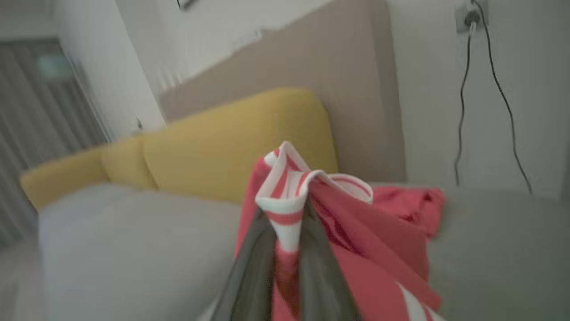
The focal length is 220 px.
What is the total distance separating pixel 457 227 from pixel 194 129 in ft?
2.919

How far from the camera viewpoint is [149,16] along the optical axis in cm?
152.6

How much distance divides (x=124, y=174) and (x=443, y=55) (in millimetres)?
2113

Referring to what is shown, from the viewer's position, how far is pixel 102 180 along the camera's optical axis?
2.126 metres

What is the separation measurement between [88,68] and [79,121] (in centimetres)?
87.5

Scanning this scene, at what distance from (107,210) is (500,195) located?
149.3 centimetres

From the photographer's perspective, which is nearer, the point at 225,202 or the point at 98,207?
the point at 225,202

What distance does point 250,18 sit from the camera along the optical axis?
115.0 centimetres

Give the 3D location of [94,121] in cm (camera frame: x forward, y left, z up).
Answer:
(279.9, 253.4, 64.7)

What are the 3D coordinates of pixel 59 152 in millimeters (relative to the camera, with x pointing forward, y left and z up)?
(2531, 2752, 213)

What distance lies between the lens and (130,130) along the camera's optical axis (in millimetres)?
2161

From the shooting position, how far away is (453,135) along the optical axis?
2.755ft

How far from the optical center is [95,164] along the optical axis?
6.883ft

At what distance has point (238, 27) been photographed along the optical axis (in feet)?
3.983

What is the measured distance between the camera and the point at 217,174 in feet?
2.821

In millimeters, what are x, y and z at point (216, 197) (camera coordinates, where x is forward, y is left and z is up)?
(945, 299, -120)

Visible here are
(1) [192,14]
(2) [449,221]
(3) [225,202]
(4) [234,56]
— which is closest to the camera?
(2) [449,221]

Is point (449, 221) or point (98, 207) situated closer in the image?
point (449, 221)

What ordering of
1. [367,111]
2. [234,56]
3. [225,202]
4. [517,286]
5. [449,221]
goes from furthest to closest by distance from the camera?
[234,56]
[225,202]
[367,111]
[449,221]
[517,286]

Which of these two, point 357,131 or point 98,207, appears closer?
point 357,131

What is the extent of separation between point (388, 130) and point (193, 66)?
1.469 m

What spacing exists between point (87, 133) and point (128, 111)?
134.9 cm

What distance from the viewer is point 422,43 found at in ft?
2.541
